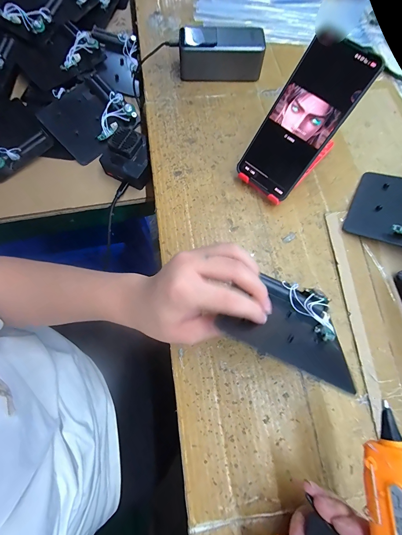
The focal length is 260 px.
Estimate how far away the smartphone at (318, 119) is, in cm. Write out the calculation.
Edges: (354, 42), (257, 189)
Actual size across the line of sight ≈ 20.4 cm
Size in pixels = sqrt((354 - 257)^2 + (189 - 42)^2) = 176 px
Depth = focal length * actual size / size in pixels = 260 * 20.4 / 176 = 30.1 cm
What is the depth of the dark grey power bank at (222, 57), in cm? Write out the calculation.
Edges: (179, 52), (264, 53)
Actual size across the line of sight ≈ 13.4 cm
Size in pixels = sqrt((264 - 179)^2 + (53 - 52)^2) = 85 px
Depth = focal length * actual size / size in pixels = 260 * 13.4 / 85 = 41.0 cm
